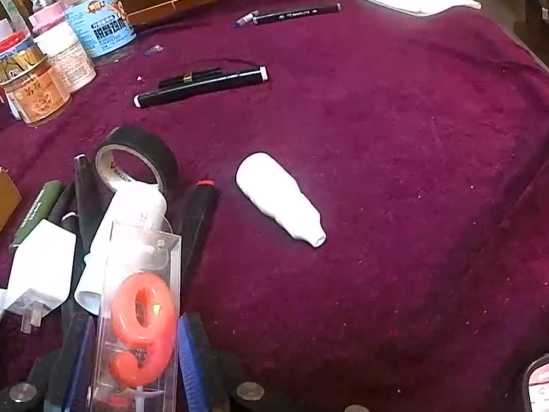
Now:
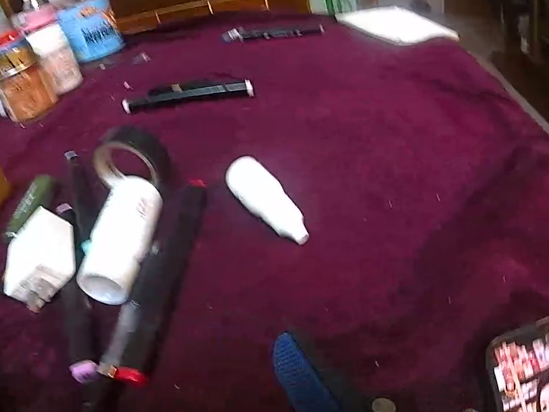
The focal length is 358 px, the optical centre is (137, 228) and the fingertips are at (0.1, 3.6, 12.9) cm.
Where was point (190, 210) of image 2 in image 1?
[196, 214]
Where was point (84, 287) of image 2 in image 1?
[82, 302]
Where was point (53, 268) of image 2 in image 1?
[43, 292]
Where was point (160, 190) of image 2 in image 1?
[165, 194]
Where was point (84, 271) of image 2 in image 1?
[81, 287]
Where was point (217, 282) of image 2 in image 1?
[225, 294]
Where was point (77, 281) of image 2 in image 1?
[75, 297]
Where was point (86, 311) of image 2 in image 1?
[85, 328]
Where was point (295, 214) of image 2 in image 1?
[311, 213]
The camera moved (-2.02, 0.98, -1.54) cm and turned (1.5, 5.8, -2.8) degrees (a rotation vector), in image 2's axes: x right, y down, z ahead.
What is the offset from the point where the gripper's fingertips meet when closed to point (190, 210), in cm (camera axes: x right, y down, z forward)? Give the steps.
Same point in image 1: (196, 214)
Lens distortion: small
Corrected for the turn = (196, 214) rotated by (-1.5, -5.8, 2.8) degrees = (160, 225)
Disparity in x = 160 - 190 = -30 px
Pixels from centre = 160 - 137 = 23 px
Depth = (focal length · move right - pixels from centre · move ahead) / disparity = (358 · (-2.02) - 23 · (-1.54)) / (-30) = (-723.16 - (-35.42)) / (-30) = -687.74 / (-30) = 22.9 cm
Right of the camera = (x - centre x) · depth / focal length = (190 - 137) · 22.9 / 358 = 3.4 cm
Down from the camera = (y - centre y) · depth / focal length = (210 - 228) · 22.9 / 358 = -1.2 cm
Offset = (right, down, depth) - fingertips = (3.4, -1.2, 22.9) - (0.1, 3.6, 12.9) = (3.3, -4.8, 10.0) cm
Between the fingers? no
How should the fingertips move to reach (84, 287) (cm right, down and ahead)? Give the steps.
Same point in image 1: (82, 302)
Lens distortion: small
Corrected for the turn = (82, 302) rotated by (-1.5, -5.8, 2.8) degrees = (40, 310)
Disparity in x = 40 - 84 = -44 px
Pixels from centre = 40 - 137 = -97 px
Depth = (focal length · move right - pixels from centre · move ahead) / disparity = (358 · (-2.02) - (-97) · (-1.54)) / (-44) = (-723.16 - 149.38) / (-44) = -872.54 / (-44) = 19.8 cm
Right of the camera = (x - centre x) · depth / focal length = (84 - 137) · 19.8 / 358 = -2.9 cm
Down from the camera = (y - centre y) · depth / focal length = (287 - 228) · 19.8 / 358 = 3.3 cm
Offset = (right, down, depth) - fingertips = (-2.9, 3.3, 19.8) - (0.1, 3.6, 12.9) = (-3.0, -0.3, 6.9) cm
Between the fingers? no
